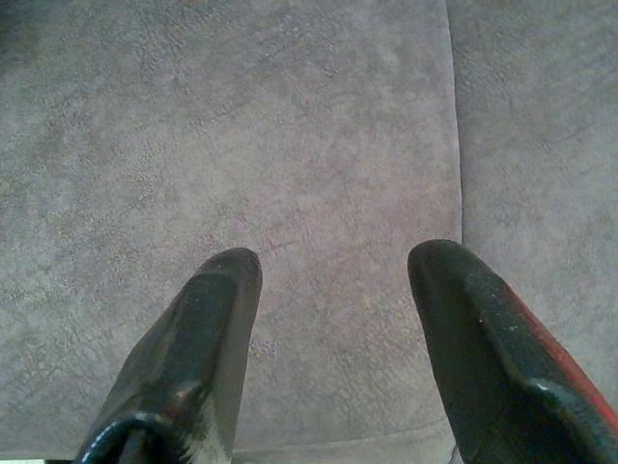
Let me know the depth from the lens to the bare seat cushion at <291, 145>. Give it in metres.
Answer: 0.236
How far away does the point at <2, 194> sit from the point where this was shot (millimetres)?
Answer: 224
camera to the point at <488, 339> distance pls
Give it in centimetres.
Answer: 6.2
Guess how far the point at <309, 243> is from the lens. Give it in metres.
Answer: 0.228
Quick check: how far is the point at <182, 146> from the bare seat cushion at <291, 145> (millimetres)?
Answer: 65
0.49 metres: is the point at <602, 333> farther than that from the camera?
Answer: no
